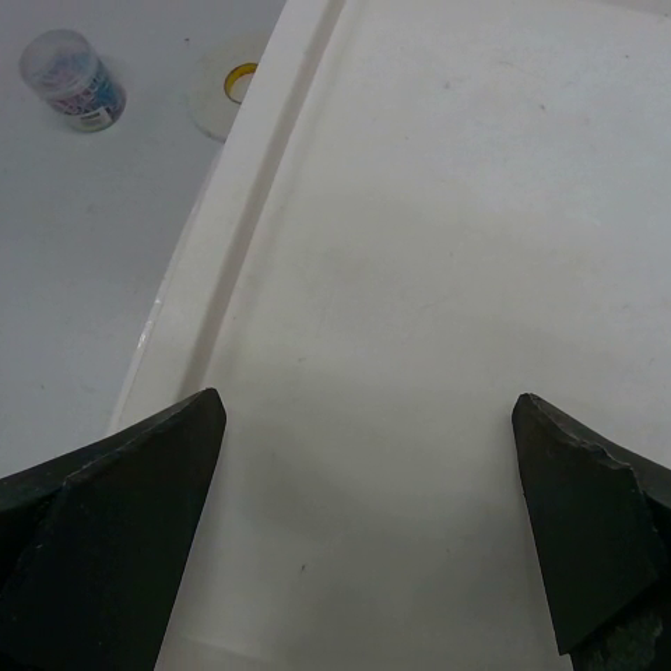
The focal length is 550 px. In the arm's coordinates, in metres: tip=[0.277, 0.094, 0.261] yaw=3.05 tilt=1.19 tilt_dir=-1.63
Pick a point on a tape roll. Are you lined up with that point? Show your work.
Tape roll: pixel (224, 73)
Going straight down, the gripper lands at: (370, 411)
Gap right in the picture ≈ -0.160 m
Gap up in the picture ≈ 0.337 m
Picture right, in the arm's axes = (cos(yaw), sin(yaw)) = (cos(3.05), sin(3.05)) = (-0.996, 0.091)
Picture up, in the arm's axes = (-sin(yaw), cos(yaw)) = (-0.091, -0.996)
Move = gap right × picture right + gap up × picture up = -0.160 × (-0.996, 0.091) + 0.337 × (-0.091, -0.996) = (0.129, -0.350) m
New position = tip + move = (0.277, 0.094) + (0.129, -0.350) = (0.406, -0.256) m
Length of the move = √(0.129² + (-0.350)²) = 0.373 m
Lined up (within 0.02 m)? 0.373 ≥ 0.02, so no
